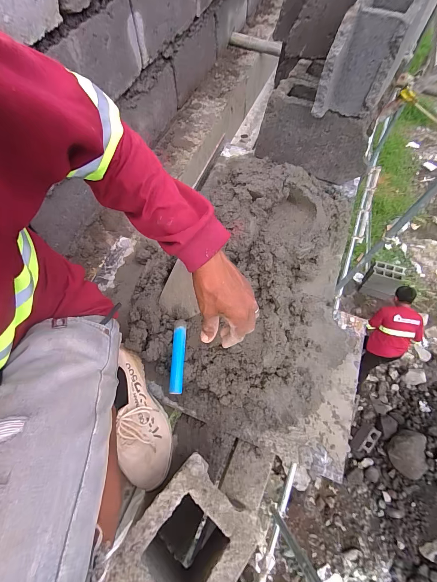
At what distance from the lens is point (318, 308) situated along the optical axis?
2.361 ft

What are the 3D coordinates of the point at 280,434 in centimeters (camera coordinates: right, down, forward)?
(12.4, 29.9, 58.0)

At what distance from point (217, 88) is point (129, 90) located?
67.9cm

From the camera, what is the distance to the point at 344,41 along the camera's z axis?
0.623 m

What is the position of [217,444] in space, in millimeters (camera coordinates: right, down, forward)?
(-7, 322, 574)

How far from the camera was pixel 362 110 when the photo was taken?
745mm

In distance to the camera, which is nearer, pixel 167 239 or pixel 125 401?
pixel 167 239

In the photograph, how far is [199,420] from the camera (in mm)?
584

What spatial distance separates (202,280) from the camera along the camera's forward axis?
14.76 inches

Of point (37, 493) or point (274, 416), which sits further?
point (274, 416)

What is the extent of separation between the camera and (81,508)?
223 mm

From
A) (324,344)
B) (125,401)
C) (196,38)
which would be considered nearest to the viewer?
(125,401)

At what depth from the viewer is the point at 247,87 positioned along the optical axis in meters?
1.510

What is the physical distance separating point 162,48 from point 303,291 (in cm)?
99.3

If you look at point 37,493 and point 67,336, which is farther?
point 67,336

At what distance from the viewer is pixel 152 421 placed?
1.757 feet

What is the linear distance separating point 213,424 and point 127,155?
52.1 cm

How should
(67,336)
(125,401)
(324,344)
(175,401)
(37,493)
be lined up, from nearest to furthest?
(37,493)
(67,336)
(125,401)
(175,401)
(324,344)

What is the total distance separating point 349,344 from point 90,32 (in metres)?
1.006

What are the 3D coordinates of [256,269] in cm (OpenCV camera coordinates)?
(8.8, -5.0, 68.5)

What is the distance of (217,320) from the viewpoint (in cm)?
41.3

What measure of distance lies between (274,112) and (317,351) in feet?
2.263

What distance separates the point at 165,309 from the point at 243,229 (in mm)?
271
